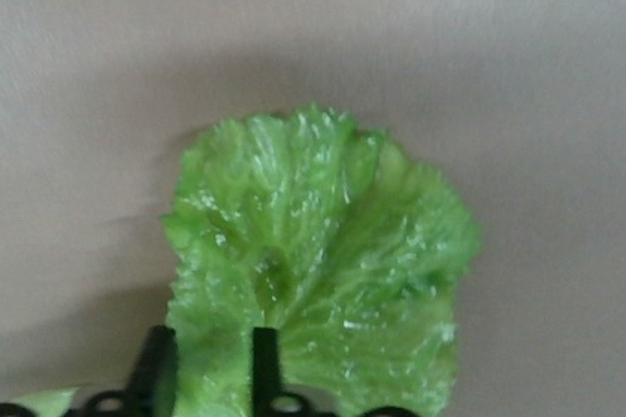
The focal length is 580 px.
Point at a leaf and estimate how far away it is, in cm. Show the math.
Pixel: (320, 262)
Edge pixels: (168, 302), (454, 320)
Size in the image = sqrt((454 - 168)^2 + (320 - 302)^2) = 287 px
True size: about 9.5 cm
Distance from the camera = focal length * true size / size in the image = 580 * 9.5 / 287 = 19.2 cm
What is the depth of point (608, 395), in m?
0.227
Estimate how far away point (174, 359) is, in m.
0.156
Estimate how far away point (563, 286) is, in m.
0.217
